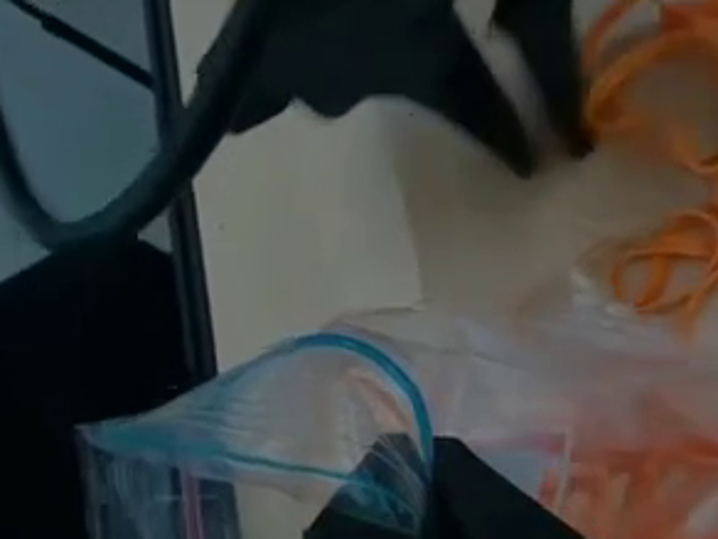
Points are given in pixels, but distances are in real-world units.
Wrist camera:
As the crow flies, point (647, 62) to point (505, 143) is 0.06 m.
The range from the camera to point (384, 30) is 0.21 m.
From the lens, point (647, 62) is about 0.29 m away.
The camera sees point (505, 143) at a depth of 0.30 m.
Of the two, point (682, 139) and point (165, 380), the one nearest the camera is point (682, 139).
